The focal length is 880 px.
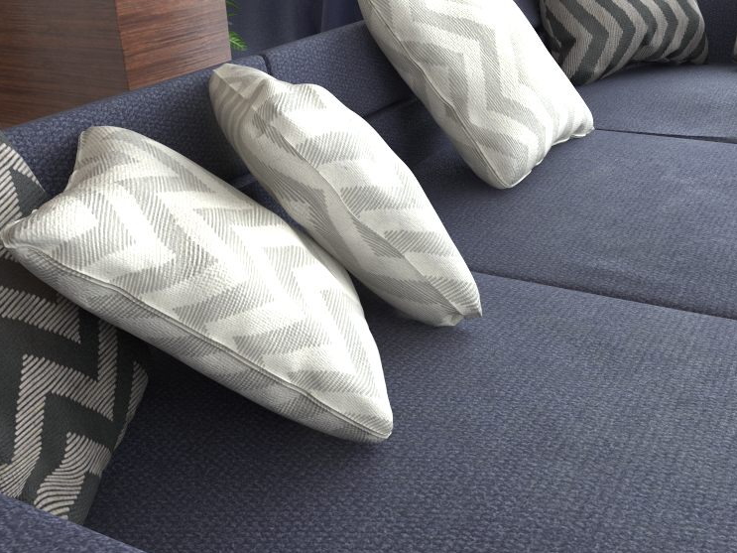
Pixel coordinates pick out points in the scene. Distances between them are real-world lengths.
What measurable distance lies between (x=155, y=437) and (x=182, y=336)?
207mm

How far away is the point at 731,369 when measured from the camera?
40.8 inches

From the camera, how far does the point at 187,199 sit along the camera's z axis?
91cm

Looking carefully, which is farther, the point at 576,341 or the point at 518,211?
the point at 518,211

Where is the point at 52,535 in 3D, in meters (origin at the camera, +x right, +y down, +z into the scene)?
(-0.19, 0.16, 0.55)

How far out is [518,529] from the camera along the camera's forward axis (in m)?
0.78

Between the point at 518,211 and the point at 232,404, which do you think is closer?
the point at 232,404

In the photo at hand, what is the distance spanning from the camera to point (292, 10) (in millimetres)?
3968

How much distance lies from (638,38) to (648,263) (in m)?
1.25

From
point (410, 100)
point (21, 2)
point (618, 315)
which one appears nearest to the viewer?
point (618, 315)

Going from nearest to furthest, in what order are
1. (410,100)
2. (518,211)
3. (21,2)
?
(518,211)
(410,100)
(21,2)

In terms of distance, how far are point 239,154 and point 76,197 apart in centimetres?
32

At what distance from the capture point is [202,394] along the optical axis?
1036 mm

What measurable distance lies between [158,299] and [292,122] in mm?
279

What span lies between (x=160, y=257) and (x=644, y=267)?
0.79 metres

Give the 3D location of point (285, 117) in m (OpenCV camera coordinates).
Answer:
(-0.09, -0.18, 0.97)

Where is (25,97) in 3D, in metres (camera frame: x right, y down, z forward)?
(-1.03, -0.54, 2.67)

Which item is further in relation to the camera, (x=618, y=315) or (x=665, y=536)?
(x=618, y=315)

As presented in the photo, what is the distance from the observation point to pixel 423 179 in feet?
5.66

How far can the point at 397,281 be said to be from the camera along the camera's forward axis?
109cm

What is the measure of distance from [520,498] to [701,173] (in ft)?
3.41

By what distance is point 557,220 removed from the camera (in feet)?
4.82

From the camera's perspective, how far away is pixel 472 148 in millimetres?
1591
